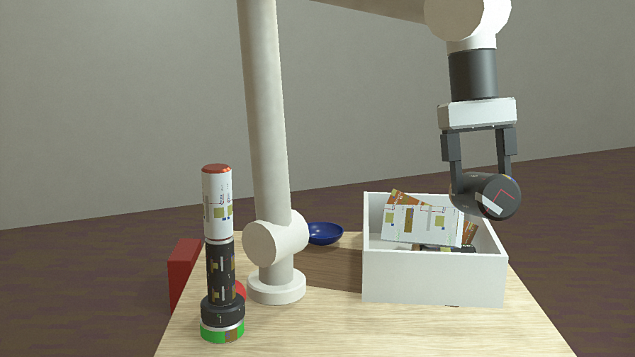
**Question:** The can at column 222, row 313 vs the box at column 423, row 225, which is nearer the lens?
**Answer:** The closer one is the can.

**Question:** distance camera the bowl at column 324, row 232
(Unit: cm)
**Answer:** I'd estimate 161.9cm.

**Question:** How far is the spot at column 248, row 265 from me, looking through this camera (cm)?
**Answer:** Around 144.0cm.

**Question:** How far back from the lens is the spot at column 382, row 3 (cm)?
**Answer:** Roughly 97.2cm from the viewpoint.

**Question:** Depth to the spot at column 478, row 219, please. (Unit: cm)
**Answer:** I'd estimate 147.3cm.

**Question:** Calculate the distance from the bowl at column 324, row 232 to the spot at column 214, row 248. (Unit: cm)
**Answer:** I get 59.1cm.

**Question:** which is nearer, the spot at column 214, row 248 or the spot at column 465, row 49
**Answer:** The spot at column 465, row 49, I think.

